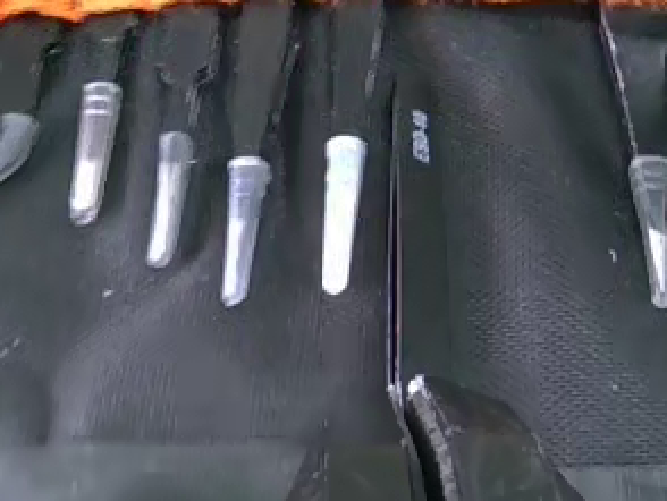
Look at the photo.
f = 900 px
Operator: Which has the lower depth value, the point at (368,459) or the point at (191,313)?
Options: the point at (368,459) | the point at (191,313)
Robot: the point at (368,459)
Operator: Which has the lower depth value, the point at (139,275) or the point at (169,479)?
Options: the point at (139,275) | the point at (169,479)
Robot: the point at (169,479)
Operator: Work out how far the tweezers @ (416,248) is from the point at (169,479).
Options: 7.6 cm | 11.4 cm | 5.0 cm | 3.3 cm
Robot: 5.0 cm
